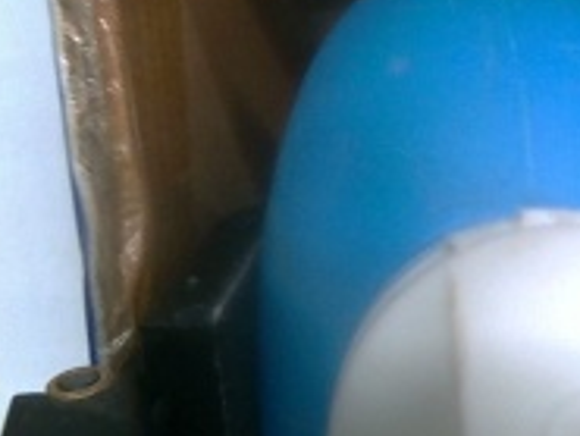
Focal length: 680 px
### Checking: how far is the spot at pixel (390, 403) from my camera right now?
2.4 inches

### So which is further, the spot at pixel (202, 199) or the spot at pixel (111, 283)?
the spot at pixel (202, 199)

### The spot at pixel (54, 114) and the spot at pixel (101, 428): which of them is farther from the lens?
the spot at pixel (54, 114)

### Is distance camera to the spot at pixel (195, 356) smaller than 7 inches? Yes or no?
yes

